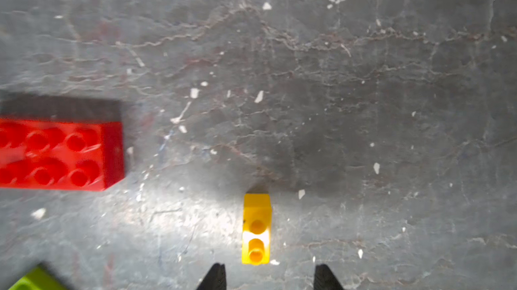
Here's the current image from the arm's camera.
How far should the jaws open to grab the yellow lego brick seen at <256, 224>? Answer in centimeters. 1.5 cm
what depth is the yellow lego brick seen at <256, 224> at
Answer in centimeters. 11.9 cm
